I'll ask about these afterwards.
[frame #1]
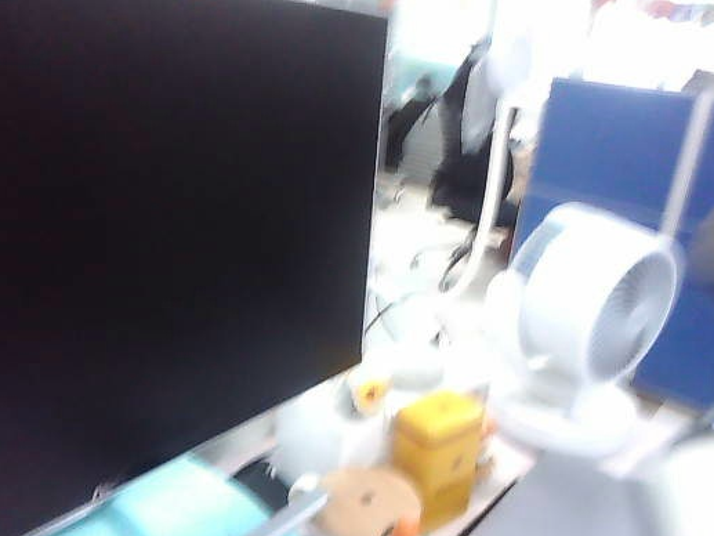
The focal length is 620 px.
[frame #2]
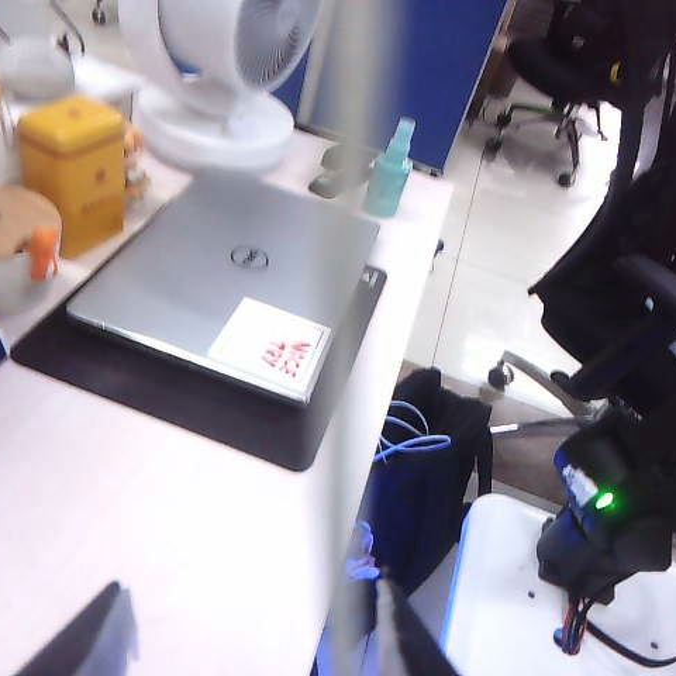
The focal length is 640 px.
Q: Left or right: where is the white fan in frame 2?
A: left
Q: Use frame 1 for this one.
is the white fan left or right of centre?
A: right
